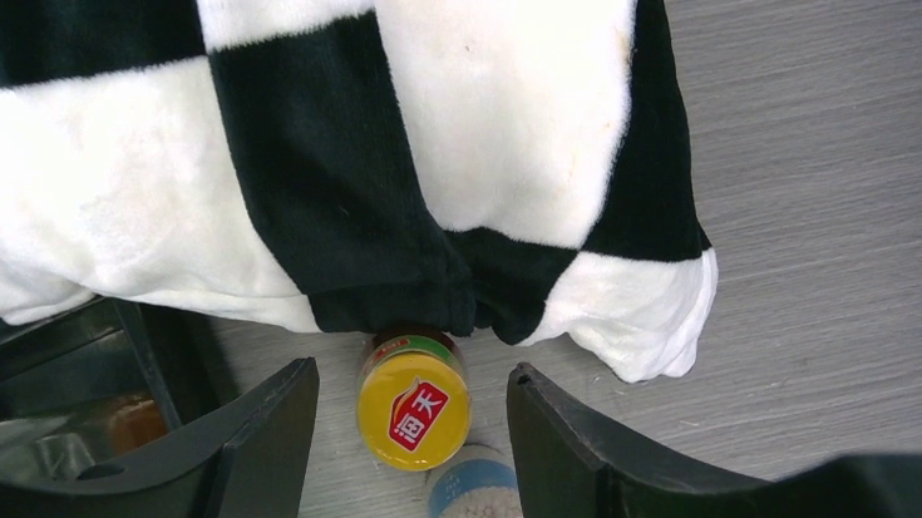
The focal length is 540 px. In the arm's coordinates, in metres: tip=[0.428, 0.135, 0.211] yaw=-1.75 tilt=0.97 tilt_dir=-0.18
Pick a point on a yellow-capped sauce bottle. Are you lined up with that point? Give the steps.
Yellow-capped sauce bottle: pixel (412, 376)
Spot straight below the gripper: (407, 373)
Error right in the picture: about 0.001 m
Error up in the picture: about -0.001 m
Picture right, in the arm's axes = (cos(yaw), sin(yaw)) = (cos(-1.75), sin(-1.75)) = (-0.178, -0.984)
Picture up, in the arm's axes = (-sin(yaw), cos(yaw)) = (0.984, -0.178)
Move = error right * picture right + error up * picture up = 0.001 * (-0.178, -0.984) + (-0.001) * (0.984, -0.178) = (-0.001, -0.001) m
Target = tip + move = (0.428, 0.135) + (-0.001, -0.001) = (0.427, 0.134) m
Distance to move = sqrt((-0.001)^2 + (-0.001)^2) = 0.001 m
Lined up (within 0.02 m)? 0.001 < 0.02, so yes
